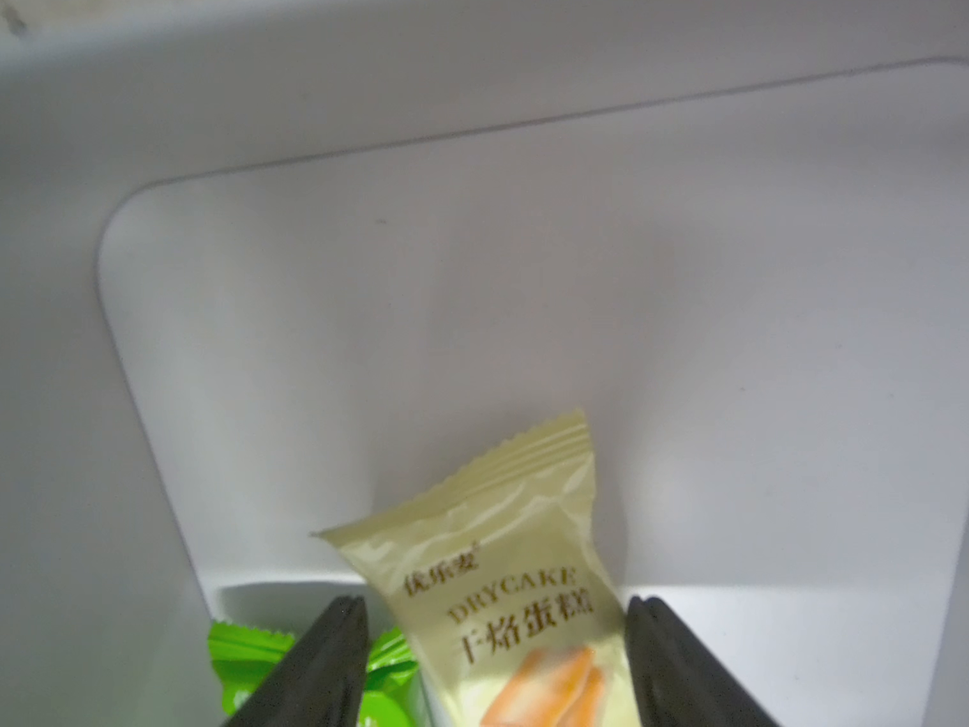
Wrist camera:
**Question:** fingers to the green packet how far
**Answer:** 5.8cm

